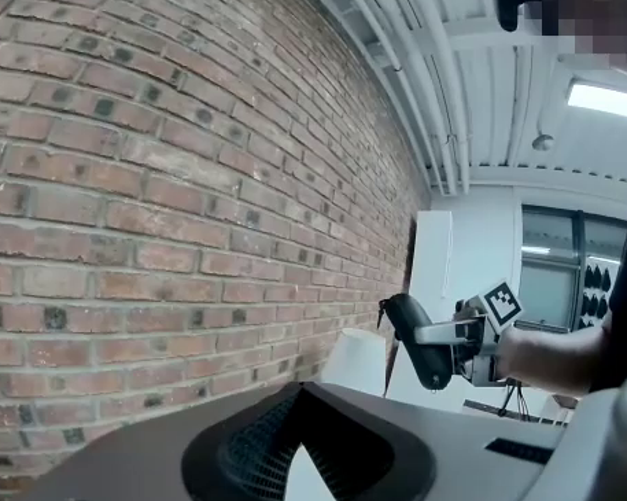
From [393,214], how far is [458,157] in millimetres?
1182

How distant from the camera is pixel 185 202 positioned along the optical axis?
359mm

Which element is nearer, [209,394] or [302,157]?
[209,394]

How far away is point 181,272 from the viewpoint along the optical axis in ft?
1.165

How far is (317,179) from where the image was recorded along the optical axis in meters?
0.681

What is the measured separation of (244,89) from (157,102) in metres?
0.226

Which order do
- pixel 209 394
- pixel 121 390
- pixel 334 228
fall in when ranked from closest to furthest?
pixel 121 390 → pixel 209 394 → pixel 334 228

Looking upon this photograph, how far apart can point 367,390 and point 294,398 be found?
1.915ft

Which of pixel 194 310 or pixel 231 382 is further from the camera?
pixel 231 382

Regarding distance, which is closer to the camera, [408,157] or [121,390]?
[121,390]

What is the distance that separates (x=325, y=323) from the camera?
2.494 feet

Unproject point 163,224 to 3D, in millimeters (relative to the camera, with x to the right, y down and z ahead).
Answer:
(-272, -54, 327)

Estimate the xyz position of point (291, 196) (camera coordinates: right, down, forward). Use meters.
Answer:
(-0.061, -0.154, 0.588)

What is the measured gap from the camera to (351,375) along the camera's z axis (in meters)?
0.548

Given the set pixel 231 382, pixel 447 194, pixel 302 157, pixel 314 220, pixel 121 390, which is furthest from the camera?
pixel 447 194

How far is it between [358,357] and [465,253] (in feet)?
7.924

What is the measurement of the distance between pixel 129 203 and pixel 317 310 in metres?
0.625

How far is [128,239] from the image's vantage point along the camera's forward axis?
27.7 cm

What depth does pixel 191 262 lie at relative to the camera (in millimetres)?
371

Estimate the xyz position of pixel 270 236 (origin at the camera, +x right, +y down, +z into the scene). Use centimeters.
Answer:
(-11.1, -3.7, 53.5)

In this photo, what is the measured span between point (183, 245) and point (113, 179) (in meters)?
0.174

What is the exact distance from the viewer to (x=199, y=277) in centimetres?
38.4

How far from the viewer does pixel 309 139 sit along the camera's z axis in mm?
641
